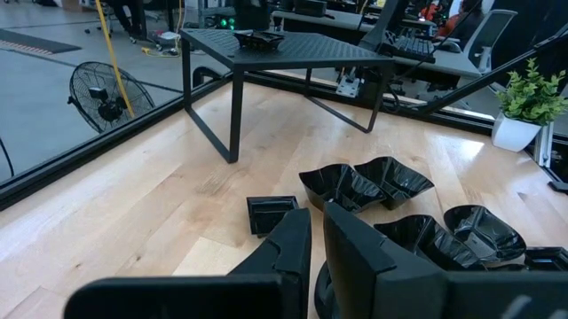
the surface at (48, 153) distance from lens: 175.3cm.
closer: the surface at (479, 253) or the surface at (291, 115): The surface at (479, 253).
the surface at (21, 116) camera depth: 205.2cm.
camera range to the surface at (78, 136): 194.5cm.
